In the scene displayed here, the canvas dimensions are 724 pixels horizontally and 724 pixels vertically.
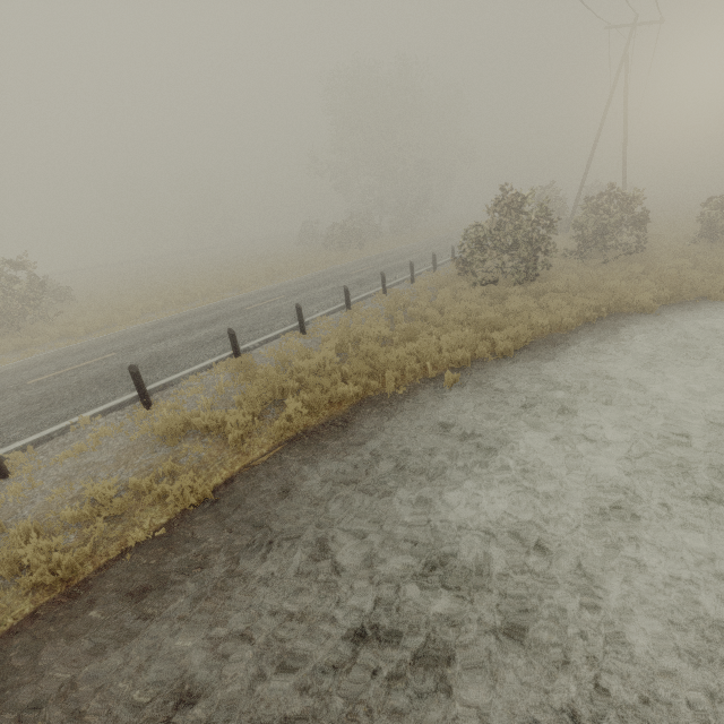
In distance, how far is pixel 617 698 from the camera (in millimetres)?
3049

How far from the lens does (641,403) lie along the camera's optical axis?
689 cm

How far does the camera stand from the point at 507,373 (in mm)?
8422

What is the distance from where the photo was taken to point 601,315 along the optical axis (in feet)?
36.4

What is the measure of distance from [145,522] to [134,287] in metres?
27.1

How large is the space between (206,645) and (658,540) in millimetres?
5244

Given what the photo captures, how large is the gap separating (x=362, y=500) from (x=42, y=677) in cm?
378

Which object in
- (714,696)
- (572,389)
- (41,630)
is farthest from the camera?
(572,389)

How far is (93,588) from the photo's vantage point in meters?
4.42

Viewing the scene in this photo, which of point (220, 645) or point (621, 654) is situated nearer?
point (621, 654)

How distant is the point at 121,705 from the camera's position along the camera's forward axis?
3.33m

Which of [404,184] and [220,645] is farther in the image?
[404,184]

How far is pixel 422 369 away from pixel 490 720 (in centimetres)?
665

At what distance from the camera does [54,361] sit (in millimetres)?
11516

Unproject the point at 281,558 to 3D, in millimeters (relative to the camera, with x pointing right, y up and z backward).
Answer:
(-1023, -2482, -4578)

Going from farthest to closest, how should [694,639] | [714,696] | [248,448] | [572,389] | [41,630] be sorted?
[572,389]
[248,448]
[41,630]
[694,639]
[714,696]

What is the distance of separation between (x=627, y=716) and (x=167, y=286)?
26965mm

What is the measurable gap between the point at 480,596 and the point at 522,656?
0.62 m

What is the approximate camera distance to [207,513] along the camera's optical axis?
538 cm

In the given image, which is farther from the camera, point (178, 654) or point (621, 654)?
point (178, 654)
